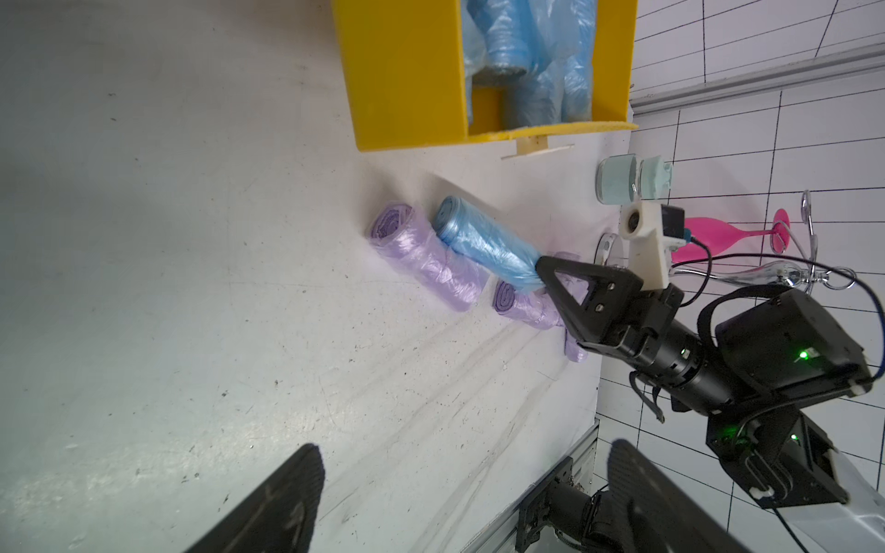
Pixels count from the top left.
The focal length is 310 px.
What lateral and vertical jog brings the TCP onto the line toward the blue roll @ (468, 231) in inches? Centering the claw on the blue roll @ (468, 231) means moving it 0.4 in to the right and 0.4 in up.
What lateral and vertical jog brings the TCP onto the line toward the yellow plastic drawer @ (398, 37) in inches? Centering the claw on the yellow plastic drawer means moving it 0.7 in to the left and 4.2 in up.
What lateral and vertical jog brings the TCP onto the line toward the lilac roll @ (404, 238) in inches? Centering the claw on the lilac roll @ (404, 238) means moving it 1.3 in to the left and 0.7 in up.
In the direction the gripper is pointing, how far off is the lilac roll @ (404, 238) in inches? For the fingertips to be even with the lilac roll @ (404, 238), the arm must advance 5.0 in.
